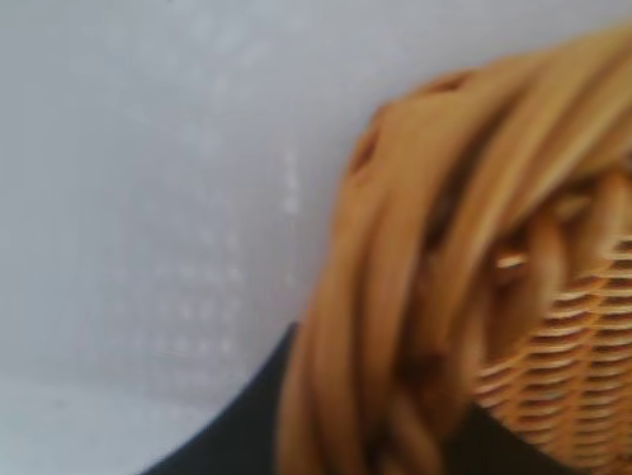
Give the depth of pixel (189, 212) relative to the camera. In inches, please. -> 6.0 inches from the camera.
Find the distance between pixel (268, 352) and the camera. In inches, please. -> 6.9 inches from the camera.
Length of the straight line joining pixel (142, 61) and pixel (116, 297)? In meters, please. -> They're about 0.055 meters apart.
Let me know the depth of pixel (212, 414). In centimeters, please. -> I'd say 18.0 centimeters.
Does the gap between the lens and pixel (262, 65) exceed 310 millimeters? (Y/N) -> N
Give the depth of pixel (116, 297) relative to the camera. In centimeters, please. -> Maybe 15.7 centimeters.
